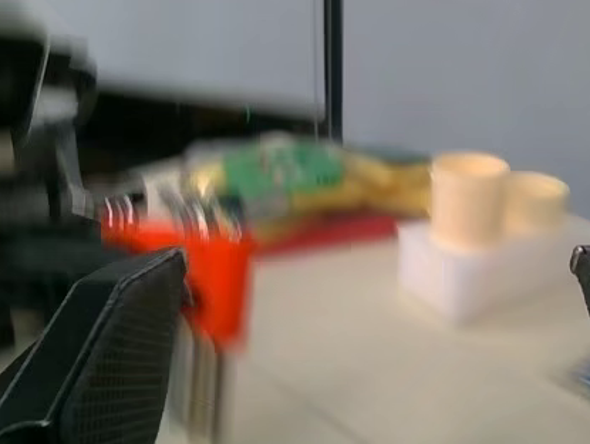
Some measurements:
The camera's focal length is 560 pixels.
### How far apart are the hex key holder @ (212, 273) and the surface at (31, 94) in real space, point to point? Roughly is fine. Reply in plain English.
The distance of the hex key holder @ (212, 273) from the surface at (31, 94) is about 0.10 metres.

### I want to know how far the hex key holder @ (212, 273) is from the camera. Roughly is fine. Reply in plain English.
From where the picture was taken, the hex key holder @ (212, 273) is about 0.13 metres away.

### the surface at (31, 94) or the surface at (279, 211) nearer to camera
Reply in plain English.
Measured from the camera, the closer of the surface at (31, 94) and the surface at (279, 211) is the surface at (31, 94).

### the depth at the surface at (472, 178)? Roughly is fine. Reply in plain English.
The depth of the surface at (472, 178) is 0.42 metres.

### Compare the depth of the surface at (229, 332) and the surface at (68, 66); which is closer to the camera? Reply in plain English.
Checking the surface at (229, 332) against the surface at (68, 66), the one with less depth is the surface at (229, 332).

